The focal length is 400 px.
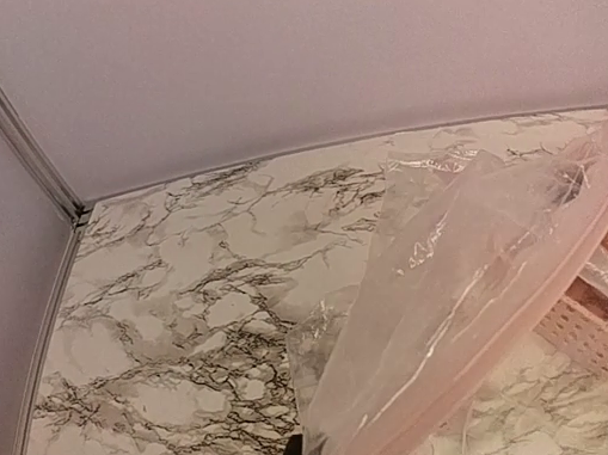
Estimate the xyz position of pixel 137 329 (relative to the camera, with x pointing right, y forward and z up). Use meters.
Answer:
(-0.194, 0.434, -0.117)

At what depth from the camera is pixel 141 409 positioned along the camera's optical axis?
1.201 ft

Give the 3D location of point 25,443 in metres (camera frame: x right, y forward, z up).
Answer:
(-0.338, 0.358, -0.257)

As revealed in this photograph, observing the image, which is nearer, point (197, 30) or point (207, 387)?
point (207, 387)

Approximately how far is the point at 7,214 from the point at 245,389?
46.4 cm

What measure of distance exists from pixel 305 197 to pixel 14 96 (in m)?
0.480

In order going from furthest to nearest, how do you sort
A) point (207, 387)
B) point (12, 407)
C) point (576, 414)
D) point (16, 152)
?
point (16, 152), point (12, 407), point (207, 387), point (576, 414)

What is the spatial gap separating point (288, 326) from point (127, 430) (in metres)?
0.205

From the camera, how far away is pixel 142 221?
1.822ft

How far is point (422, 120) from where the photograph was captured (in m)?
0.571

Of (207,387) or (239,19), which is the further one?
(239,19)

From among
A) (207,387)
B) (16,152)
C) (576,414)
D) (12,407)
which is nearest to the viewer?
(576,414)

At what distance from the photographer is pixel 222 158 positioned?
2.009 feet

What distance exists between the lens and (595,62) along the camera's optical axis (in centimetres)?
48.3

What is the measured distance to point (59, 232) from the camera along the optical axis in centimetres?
61.8

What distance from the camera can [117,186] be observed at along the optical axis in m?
0.641

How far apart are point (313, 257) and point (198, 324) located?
5.78 inches

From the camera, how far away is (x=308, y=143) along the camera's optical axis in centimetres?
60.1

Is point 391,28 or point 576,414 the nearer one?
point 576,414

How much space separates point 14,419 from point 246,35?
59.6 cm

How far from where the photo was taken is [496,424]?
11.27 inches

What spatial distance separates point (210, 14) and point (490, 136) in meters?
0.407

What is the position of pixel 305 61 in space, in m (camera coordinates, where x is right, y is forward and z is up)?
(0.001, 0.505, 0.220)
